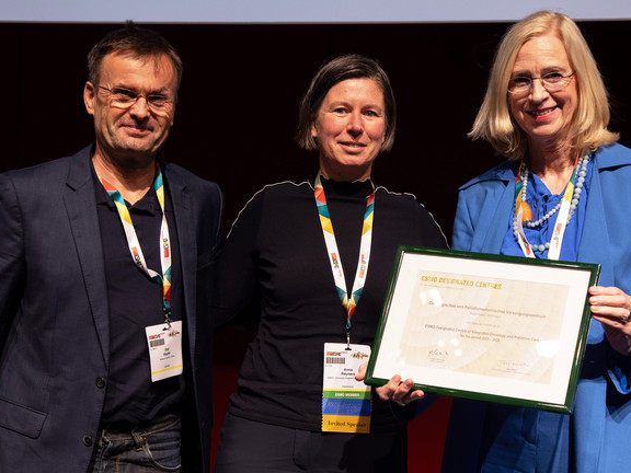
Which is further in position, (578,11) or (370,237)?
(578,11)

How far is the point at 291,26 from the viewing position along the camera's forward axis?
5209 mm

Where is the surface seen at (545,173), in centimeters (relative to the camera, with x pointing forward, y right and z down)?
(201, 62, -17)

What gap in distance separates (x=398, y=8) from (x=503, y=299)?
188 cm

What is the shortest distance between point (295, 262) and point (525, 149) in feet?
2.37

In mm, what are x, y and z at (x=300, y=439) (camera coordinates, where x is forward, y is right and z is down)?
(1964, -39, 540)

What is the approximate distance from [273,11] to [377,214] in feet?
4.72

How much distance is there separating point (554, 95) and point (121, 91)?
1142mm

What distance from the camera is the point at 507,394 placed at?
1636mm

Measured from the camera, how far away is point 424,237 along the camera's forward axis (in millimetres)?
2226

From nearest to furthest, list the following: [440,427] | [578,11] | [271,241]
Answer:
[271,241]
[578,11]
[440,427]

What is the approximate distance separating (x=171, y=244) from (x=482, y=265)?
0.83 m

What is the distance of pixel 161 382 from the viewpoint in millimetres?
1945

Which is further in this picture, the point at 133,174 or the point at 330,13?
the point at 330,13

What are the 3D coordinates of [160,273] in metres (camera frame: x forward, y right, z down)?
(1.97, -0.41, 0.10)

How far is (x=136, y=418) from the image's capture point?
1.87m

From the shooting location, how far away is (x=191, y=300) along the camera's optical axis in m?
2.00

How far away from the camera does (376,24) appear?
5.07 metres

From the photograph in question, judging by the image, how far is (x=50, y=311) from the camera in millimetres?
1824

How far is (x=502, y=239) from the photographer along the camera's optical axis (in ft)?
6.36

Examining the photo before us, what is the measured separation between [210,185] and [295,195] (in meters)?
0.26

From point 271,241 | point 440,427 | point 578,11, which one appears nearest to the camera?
point 271,241

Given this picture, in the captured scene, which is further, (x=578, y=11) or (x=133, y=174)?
(x=578, y=11)
